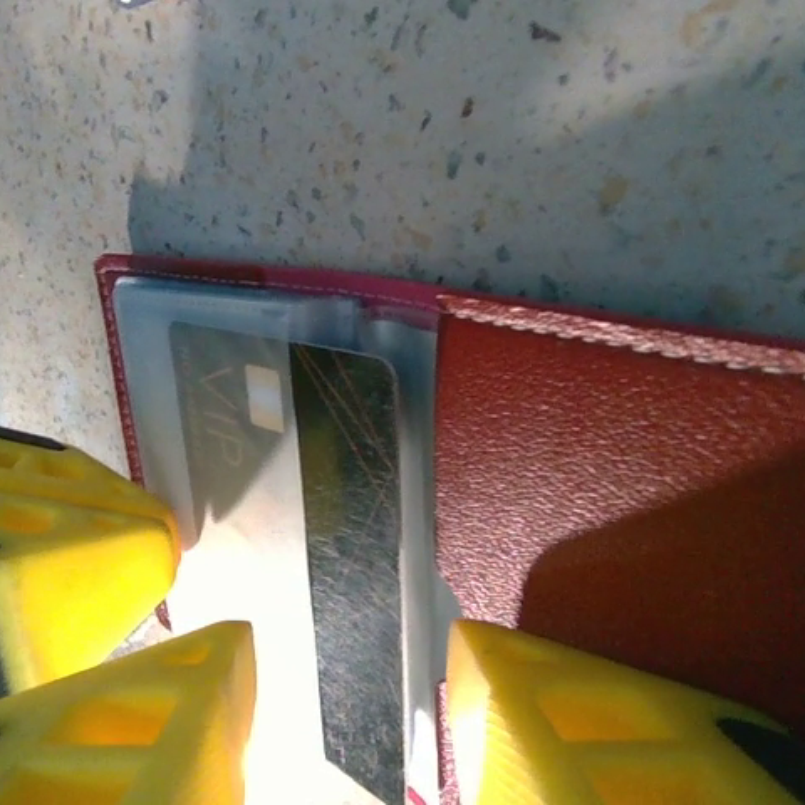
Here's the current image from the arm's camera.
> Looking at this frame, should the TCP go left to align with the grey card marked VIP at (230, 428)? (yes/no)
Yes.
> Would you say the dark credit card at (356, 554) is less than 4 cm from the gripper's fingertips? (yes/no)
Yes.
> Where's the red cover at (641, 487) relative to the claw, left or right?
right
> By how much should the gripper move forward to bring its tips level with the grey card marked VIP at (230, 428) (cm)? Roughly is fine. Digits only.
4
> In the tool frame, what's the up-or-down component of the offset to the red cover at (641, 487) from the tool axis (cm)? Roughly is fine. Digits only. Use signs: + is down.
-3
